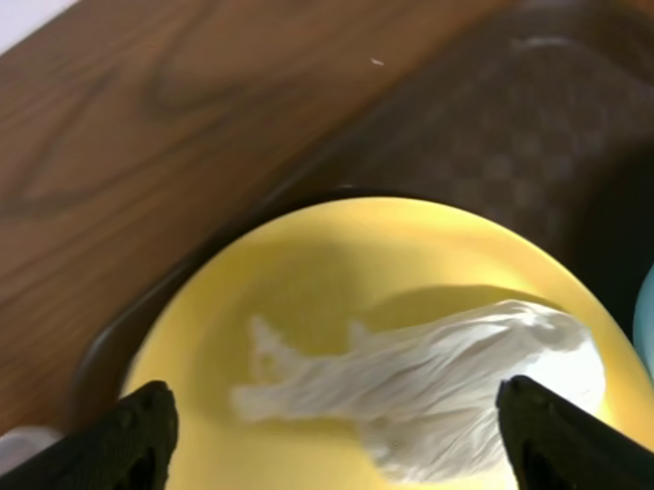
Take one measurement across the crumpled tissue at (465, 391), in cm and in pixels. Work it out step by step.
Actual span: about 12.6 cm
Edge pixels: (237, 411), (603, 380)
Apparent span = sqrt((603 - 237)^2 + (411 - 380)^2) = 367 px
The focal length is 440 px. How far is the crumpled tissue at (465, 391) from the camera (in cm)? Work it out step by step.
Depth = focal length * actual span / apparent span = 440 * 12.6 / 367 = 15.1 cm
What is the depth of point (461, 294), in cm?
16.9
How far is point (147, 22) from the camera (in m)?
0.253
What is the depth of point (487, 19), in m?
0.214
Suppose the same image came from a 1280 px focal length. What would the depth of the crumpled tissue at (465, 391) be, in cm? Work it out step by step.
Depth = focal length * actual span / apparent span = 1280 * 12.6 / 367 = 43.9 cm
